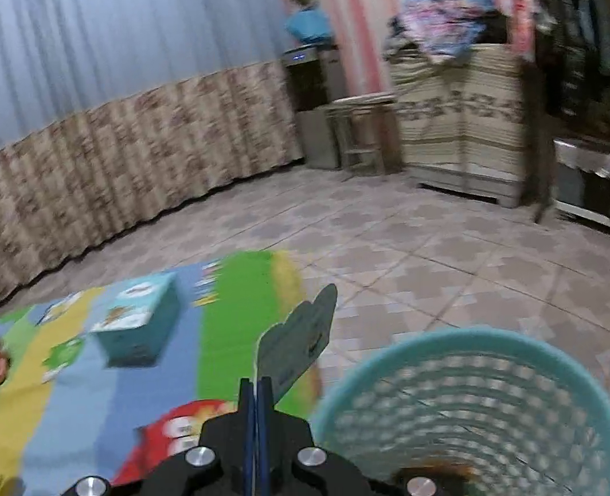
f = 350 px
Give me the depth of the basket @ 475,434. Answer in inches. 11.9 in.
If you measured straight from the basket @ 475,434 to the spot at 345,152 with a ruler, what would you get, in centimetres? 249.5 cm.
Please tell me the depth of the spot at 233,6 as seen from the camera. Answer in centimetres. 238.4 cm.
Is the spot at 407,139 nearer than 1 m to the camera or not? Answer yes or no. No.
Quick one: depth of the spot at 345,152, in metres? 2.622 m.
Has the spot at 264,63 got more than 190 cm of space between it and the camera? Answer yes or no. Yes.
